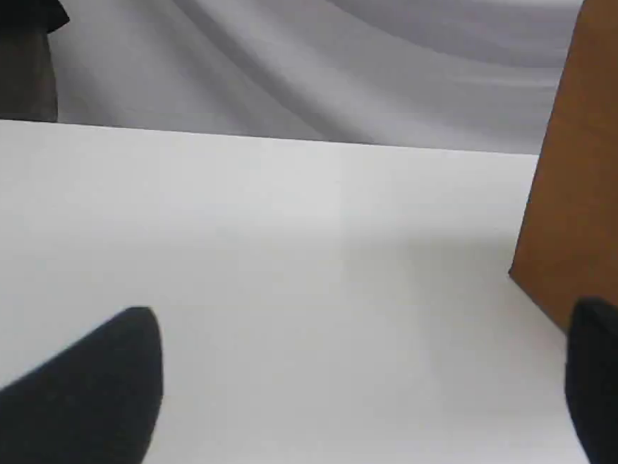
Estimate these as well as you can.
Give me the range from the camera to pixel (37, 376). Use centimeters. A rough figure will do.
roughly 9 cm
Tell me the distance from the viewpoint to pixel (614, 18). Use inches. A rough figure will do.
roughly 14 in
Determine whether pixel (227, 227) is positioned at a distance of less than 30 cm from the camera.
no
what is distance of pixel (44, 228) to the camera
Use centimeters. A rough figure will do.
roughly 52 cm
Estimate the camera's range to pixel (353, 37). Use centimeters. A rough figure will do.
roughly 115 cm
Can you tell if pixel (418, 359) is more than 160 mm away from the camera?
yes
